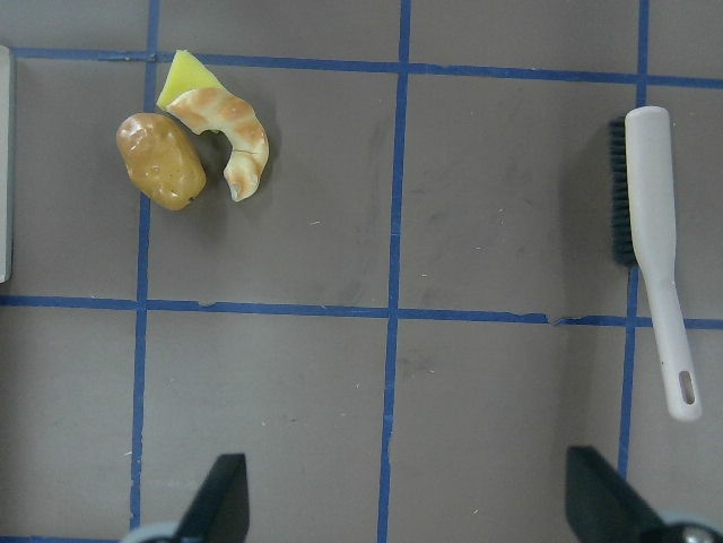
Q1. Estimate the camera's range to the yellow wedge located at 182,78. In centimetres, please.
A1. about 46.6 centimetres

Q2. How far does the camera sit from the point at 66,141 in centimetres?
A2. about 50.0 centimetres

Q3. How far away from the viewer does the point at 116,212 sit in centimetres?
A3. about 50.3 centimetres

